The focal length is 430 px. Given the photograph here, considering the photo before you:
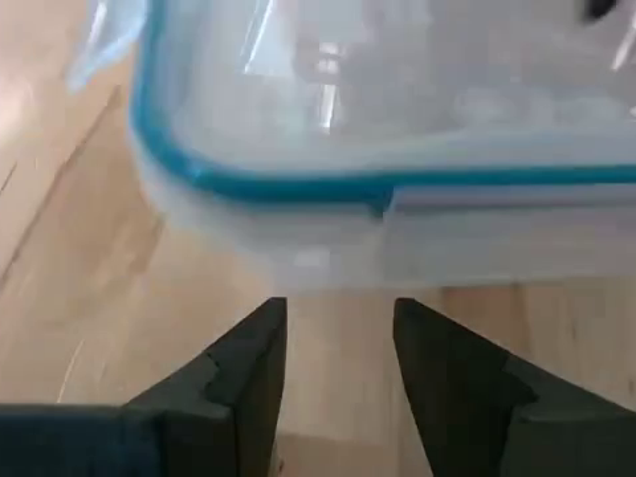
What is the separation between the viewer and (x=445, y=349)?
7.7cm

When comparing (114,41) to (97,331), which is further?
(114,41)

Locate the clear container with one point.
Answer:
(431,147)

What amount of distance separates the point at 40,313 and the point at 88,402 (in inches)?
1.36

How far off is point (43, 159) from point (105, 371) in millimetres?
94

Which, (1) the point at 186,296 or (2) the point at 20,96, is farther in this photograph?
(2) the point at 20,96

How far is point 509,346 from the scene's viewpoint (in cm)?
14.2

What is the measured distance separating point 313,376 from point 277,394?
0.044 meters

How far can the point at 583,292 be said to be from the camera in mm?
156

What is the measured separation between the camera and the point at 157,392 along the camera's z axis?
2.35 inches

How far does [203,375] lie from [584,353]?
13.2 cm

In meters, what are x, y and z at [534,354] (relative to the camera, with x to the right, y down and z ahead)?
(0.070, 0.038, 0.141)

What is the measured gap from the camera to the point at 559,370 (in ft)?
0.457

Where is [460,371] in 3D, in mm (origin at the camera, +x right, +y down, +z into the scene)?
(24, 22, 72)

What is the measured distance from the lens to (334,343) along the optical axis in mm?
137

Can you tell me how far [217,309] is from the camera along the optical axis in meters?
0.139

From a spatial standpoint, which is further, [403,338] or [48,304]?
[48,304]

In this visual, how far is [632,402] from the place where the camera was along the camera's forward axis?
13.6 cm
